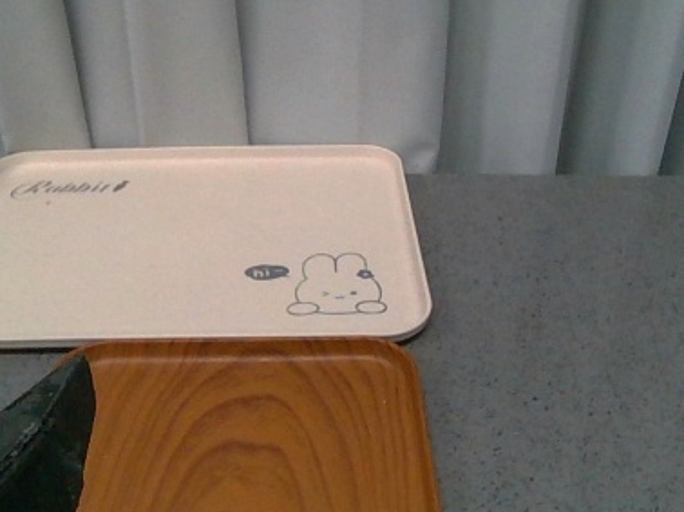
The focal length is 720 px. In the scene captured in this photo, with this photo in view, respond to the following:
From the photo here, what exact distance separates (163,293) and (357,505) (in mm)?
219

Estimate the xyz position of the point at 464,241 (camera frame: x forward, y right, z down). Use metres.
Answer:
(0.568, 0.095, -0.012)

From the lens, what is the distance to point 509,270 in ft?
1.763

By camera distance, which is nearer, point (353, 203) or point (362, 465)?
point (362, 465)

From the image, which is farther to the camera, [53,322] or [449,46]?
[449,46]

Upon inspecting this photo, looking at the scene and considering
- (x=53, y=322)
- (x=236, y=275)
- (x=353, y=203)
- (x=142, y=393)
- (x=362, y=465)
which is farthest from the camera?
(x=353, y=203)

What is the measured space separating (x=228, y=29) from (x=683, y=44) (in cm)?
38.7

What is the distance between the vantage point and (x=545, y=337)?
1.566 feet

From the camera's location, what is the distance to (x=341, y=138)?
66.8cm

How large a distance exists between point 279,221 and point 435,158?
0.184 meters

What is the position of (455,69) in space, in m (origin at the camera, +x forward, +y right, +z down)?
(0.645, 0.102, -0.169)

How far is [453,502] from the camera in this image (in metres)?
0.373

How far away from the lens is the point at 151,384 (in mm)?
434

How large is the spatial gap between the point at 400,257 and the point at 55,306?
25.1 cm

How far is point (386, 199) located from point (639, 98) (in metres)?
0.251

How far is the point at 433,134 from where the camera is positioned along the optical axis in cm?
66.6

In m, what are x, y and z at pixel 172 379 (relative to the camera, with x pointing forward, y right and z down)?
(0.438, -0.103, 0.074)

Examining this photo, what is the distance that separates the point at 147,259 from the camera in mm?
543

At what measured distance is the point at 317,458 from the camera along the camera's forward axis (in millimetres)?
389

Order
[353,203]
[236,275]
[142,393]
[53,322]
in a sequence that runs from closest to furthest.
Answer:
[142,393], [53,322], [236,275], [353,203]

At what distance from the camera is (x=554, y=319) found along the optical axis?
1.612 feet

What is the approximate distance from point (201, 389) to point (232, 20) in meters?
0.326

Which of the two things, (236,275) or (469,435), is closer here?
(469,435)
